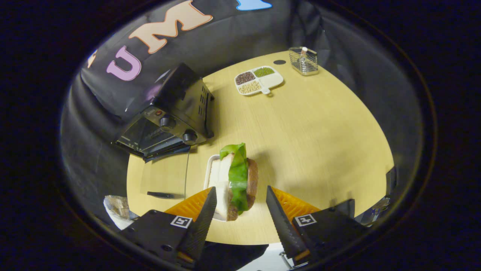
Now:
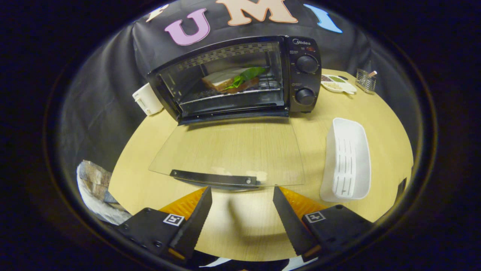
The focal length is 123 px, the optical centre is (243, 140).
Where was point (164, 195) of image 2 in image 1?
[154, 203]
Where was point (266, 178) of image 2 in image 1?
[186, 191]
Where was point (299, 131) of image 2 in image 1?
[201, 157]
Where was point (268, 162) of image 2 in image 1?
[185, 181]
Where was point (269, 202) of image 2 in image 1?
hidden
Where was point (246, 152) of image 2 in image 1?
[176, 176]
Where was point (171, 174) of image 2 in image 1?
[149, 193]
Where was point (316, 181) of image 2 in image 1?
hidden
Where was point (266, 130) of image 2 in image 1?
[184, 159]
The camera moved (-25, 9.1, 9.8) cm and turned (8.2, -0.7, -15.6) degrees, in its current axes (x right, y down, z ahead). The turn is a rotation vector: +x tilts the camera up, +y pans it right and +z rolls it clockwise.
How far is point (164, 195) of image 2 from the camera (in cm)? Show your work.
Same point in image 1: (154, 203)
Lens distortion: too large to triangulate
Estimated depth ~ 19.3 cm
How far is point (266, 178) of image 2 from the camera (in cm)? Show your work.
Same point in image 1: (186, 191)
Lens distortion: too large to triangulate
Estimated depth ~ 18.9 cm
